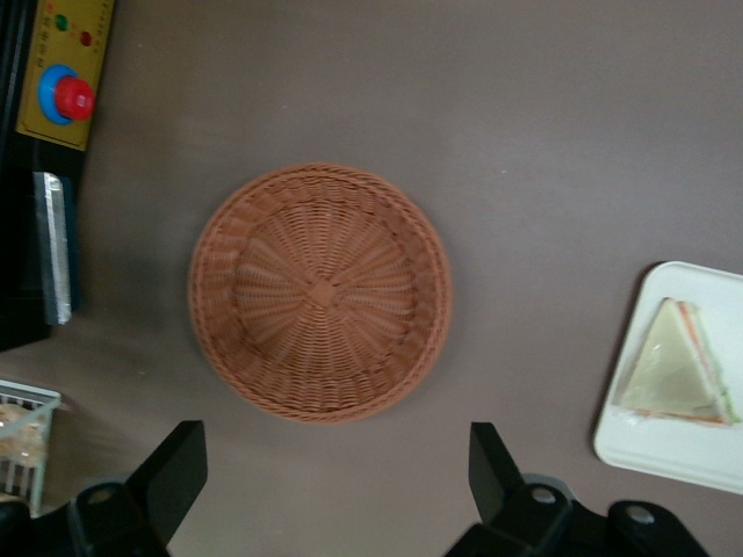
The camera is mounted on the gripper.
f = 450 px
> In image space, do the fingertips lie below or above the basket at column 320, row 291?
below
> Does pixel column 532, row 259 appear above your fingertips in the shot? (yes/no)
yes
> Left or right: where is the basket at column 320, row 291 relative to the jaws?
left
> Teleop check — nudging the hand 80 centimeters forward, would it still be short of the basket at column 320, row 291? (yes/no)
no
